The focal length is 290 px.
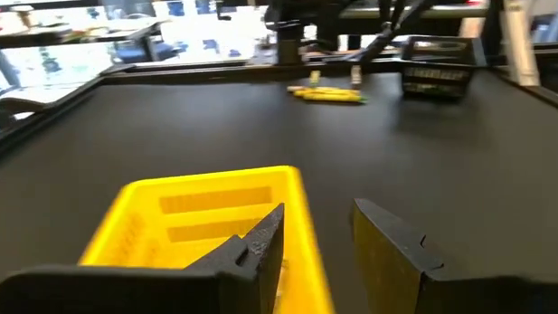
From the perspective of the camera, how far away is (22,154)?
361 mm

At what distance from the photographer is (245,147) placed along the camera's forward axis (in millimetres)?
342

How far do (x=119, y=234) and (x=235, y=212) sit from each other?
2.88 inches

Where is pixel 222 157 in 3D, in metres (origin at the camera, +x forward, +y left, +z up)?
(0.327, 0.062, -0.001)

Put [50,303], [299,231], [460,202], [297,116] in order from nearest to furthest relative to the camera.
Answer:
[50,303] → [299,231] → [460,202] → [297,116]

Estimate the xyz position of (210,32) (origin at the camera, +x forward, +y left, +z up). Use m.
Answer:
(2.987, 0.697, 1.266)

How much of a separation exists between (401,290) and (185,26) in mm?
3339

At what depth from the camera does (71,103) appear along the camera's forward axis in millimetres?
488

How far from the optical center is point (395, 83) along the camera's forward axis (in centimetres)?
48.4

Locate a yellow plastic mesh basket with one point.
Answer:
[204, 208]

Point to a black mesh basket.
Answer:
(435, 71)

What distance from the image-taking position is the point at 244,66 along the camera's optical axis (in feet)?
1.84

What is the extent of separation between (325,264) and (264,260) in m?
0.15

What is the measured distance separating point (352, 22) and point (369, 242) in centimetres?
83.1

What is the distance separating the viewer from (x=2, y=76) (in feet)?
9.66

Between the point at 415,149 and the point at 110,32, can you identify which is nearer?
the point at 415,149

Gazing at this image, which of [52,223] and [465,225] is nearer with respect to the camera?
[465,225]

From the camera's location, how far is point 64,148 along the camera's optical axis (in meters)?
0.37

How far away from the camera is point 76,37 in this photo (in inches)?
62.13
